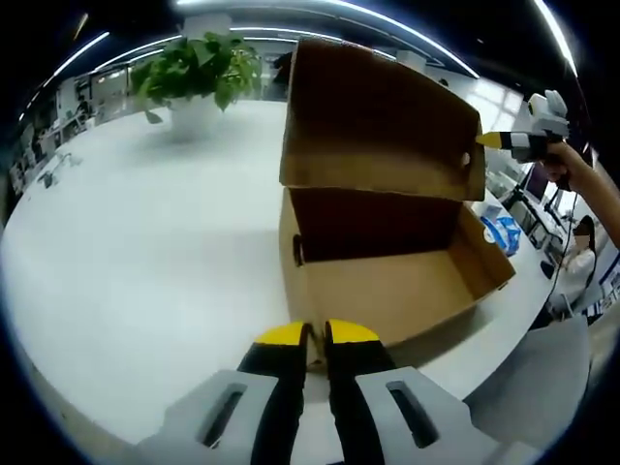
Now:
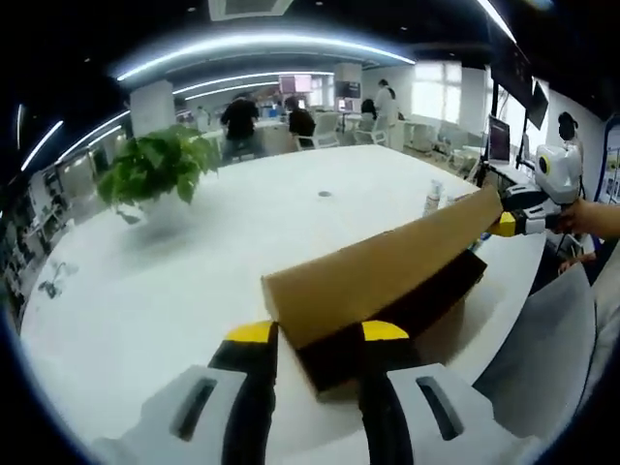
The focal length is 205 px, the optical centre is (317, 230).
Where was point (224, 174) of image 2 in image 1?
[262, 106]
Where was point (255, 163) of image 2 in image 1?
hidden
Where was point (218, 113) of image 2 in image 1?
[269, 60]
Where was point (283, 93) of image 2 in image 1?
hidden
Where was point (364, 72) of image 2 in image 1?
[427, 66]
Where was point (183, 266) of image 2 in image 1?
[192, 171]
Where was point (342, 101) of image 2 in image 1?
hidden
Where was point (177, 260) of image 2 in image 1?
[188, 164]
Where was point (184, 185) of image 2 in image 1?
[223, 92]
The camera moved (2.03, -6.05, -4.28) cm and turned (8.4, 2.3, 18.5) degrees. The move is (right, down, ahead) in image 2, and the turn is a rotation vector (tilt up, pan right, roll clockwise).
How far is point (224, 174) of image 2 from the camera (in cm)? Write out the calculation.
In image 1: (262, 106)
Lens distortion: too large to triangulate
Depth by eye ≈ 85.3 cm
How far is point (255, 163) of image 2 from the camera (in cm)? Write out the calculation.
In image 1: hidden, so can't triangulate
Depth by eye ≈ 96.3 cm
